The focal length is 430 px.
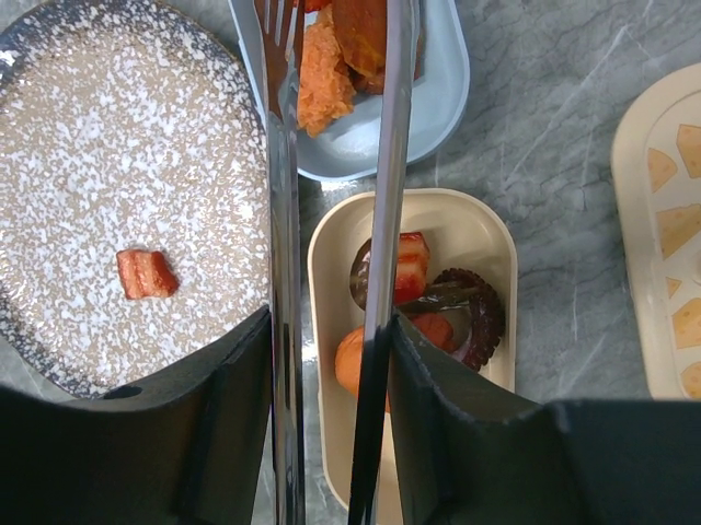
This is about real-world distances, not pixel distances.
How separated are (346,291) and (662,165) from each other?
17.2 cm

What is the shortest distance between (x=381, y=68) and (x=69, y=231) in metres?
0.247

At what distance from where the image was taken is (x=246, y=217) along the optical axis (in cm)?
26.5

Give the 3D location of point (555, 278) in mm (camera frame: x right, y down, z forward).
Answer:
(113, 7, 233)

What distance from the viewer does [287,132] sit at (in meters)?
0.132

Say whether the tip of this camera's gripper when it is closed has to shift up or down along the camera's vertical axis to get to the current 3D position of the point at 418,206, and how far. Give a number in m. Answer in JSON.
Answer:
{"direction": "up", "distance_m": 0.050}

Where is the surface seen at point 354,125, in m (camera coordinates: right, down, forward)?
(0.003, -0.079, 0.242)

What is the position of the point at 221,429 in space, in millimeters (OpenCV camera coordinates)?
(-25, 32, 83)

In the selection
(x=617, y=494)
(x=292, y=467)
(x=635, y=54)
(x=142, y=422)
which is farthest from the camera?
(x=635, y=54)

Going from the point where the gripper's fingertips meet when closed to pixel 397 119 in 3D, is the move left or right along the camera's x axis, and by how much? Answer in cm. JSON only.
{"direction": "right", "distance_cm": 1.9}

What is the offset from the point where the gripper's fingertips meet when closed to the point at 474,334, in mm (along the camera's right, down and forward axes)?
(73, 19, 78)

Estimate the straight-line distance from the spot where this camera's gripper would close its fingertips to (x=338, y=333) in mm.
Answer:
102

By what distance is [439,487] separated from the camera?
6.2 cm

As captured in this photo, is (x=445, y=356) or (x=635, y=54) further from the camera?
(x=635, y=54)

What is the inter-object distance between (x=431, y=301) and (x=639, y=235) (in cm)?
10.7

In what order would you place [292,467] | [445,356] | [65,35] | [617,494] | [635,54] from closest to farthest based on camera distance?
[617,494]
[445,356]
[292,467]
[635,54]
[65,35]

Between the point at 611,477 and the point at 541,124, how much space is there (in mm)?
225

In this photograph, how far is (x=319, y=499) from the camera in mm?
302

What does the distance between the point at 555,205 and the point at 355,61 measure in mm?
127

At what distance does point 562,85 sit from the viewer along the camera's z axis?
215mm

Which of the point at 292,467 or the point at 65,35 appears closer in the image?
the point at 292,467

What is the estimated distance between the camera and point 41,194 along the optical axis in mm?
305

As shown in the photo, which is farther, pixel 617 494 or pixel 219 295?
pixel 219 295

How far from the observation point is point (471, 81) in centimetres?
22.6

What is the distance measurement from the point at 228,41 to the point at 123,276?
0.165 metres

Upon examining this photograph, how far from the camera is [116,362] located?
1.034ft

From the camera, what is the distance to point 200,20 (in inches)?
10.08
